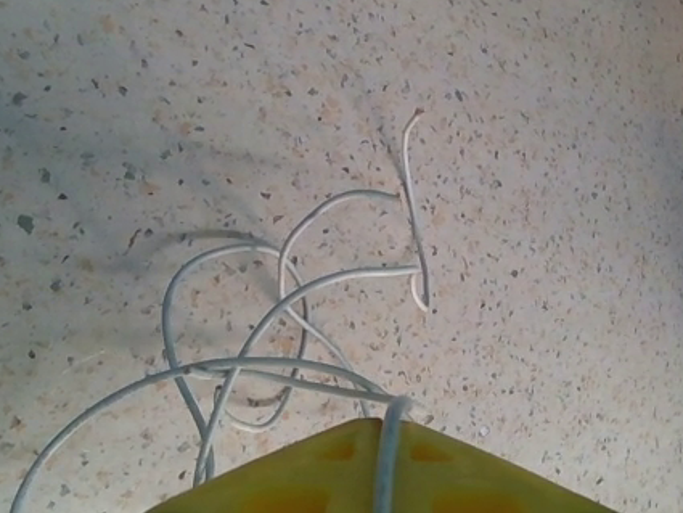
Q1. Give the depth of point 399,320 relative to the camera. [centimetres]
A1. ~21.3 cm

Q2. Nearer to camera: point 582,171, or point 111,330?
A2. point 111,330

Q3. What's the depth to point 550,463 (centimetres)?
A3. ~26.1 cm

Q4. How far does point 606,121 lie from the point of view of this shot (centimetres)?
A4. ~29.6 cm

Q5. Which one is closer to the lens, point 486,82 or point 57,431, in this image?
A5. point 57,431

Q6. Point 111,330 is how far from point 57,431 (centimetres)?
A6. ~2.6 cm

